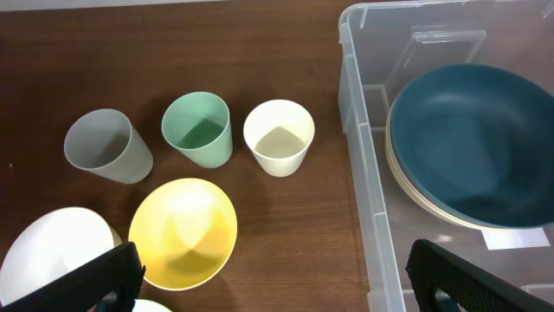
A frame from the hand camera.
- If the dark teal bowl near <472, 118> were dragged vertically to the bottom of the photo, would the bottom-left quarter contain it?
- No.
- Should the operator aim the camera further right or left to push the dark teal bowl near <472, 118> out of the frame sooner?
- Left.
